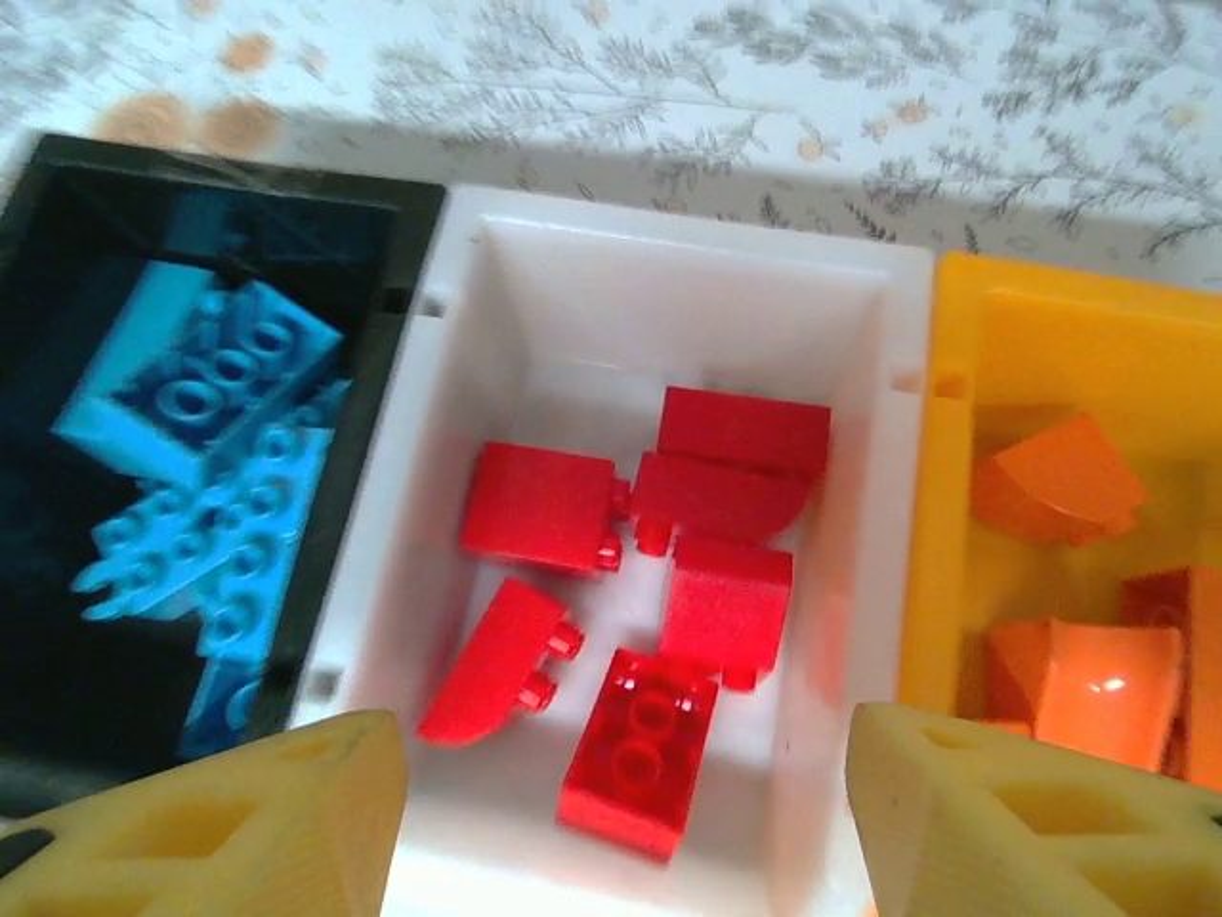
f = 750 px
If the orange lego @ 1062,486 were nudged slightly to the right from the camera's view, would the orange lego @ 1062,486 and the red lego @ 631,782 end up closer together or further apart?
further apart
A scan reads the image's pixels row by row starting from the top. Which does it reach first, the blue lego @ 176,421 or the red lego @ 631,782?
the blue lego
Sliding the blue lego @ 176,421 straight sideways in the image until it meets the orange lego @ 1062,486, which direction would it travel: left or right?
right
Sweeping a vertical line from the image's left edge toward its right, would it reach the blue lego @ 176,421 before the red lego @ 631,782?
yes
